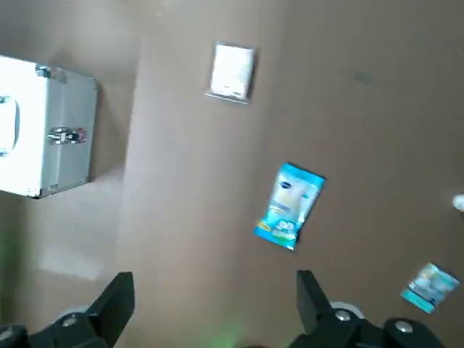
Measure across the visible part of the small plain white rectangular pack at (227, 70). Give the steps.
Actual size ≈ 8.9 cm
Edge pixels: (212, 68), (254, 76)
Size in pixels = sqrt((254 - 212)^2 + (76 - 68)^2) = 43 px
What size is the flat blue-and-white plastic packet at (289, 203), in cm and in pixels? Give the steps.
Actual size ≈ 17.9 cm
Edge pixels: (272, 242), (305, 169)
Size in pixels = sqrt((305 - 272)^2 + (242 - 169)^2) = 80 px
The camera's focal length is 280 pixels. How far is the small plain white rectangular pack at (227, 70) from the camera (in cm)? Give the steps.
Distance from the camera = focal length * actual size / size in pixels = 280 * 8.9 / 43 = 58.0 cm
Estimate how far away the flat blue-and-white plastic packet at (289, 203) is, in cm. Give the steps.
Distance from the camera = focal length * actual size / size in pixels = 280 * 17.9 / 80 = 62.6 cm
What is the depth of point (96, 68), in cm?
62.5
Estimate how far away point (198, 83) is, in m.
0.60
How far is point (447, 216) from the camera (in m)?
0.59
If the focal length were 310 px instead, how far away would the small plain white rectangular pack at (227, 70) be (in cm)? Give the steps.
Distance from the camera = focal length * actual size / size in pixels = 310 * 8.9 / 43 = 64.2 cm
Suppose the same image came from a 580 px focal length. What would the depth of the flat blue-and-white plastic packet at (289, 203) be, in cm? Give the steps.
Distance from the camera = focal length * actual size / size in pixels = 580 * 17.9 / 80 = 129.8 cm
